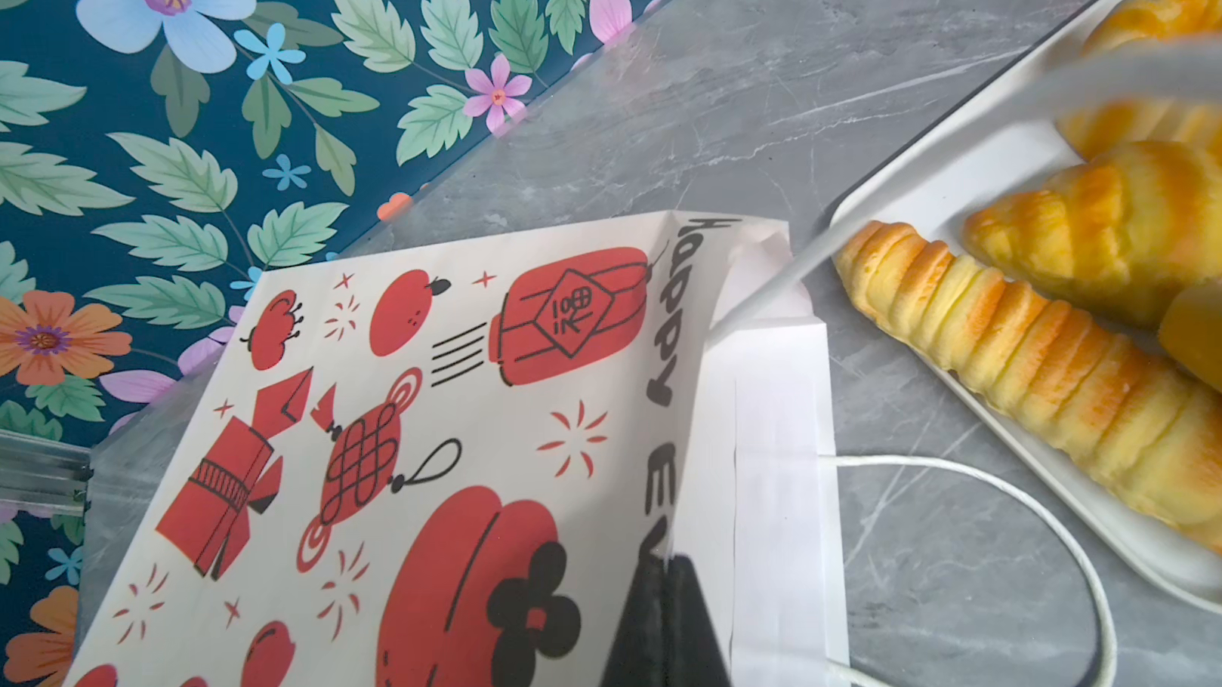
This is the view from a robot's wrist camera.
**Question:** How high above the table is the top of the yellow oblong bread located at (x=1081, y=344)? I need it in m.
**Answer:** 0.038

